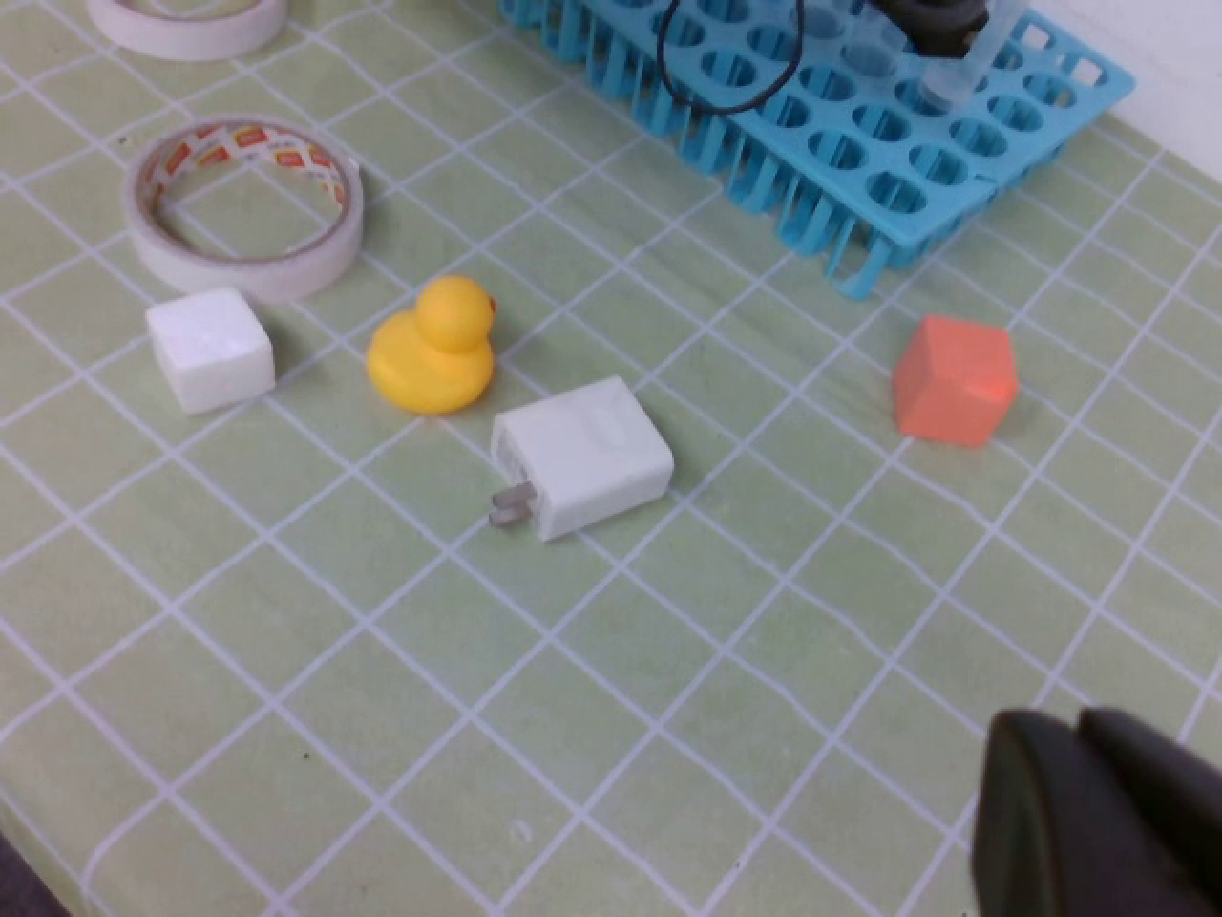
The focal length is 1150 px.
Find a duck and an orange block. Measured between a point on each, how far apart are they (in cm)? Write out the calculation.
Duck: at (430, 362), depth ~ 43.6 cm
Orange block: at (957, 377), depth ~ 46.3 cm
Difference across the image ~ 20.7 cm
Depth difference = 46.3 - 43.6 = 2.7 cm
Straight-line distance = sqrt(difference across the image**2 + depth difference**2) = sqrt(20.7**2 + 2.7**2) = 20.9 cm
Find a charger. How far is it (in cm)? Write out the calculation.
Position in the image: (583, 457)
Opposite edges: (509, 482), (658, 433)
Span in pixels = sqrt((658 - 509)**2 + (482 - 433)**2) = 157 px
True span ~ 5.8 cm
Distance = focal length * true span / span in pixels = 1150 * 5.8 / 157 = 42.5 cm
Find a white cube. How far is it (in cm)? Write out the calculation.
Position in the image: (210, 339)
Opposite edges: (196, 295), (229, 403)
Span in pixels = sqrt((229 - 196)**2 + (403 - 295)**2) = 113 px
True span ~ 4.1 cm
Distance = focal length * true span / span in pixels = 1150 * 4.1 / 113 = 41.7 cm
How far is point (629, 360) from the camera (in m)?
0.484
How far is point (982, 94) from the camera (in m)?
0.555
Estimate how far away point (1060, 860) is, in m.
0.084
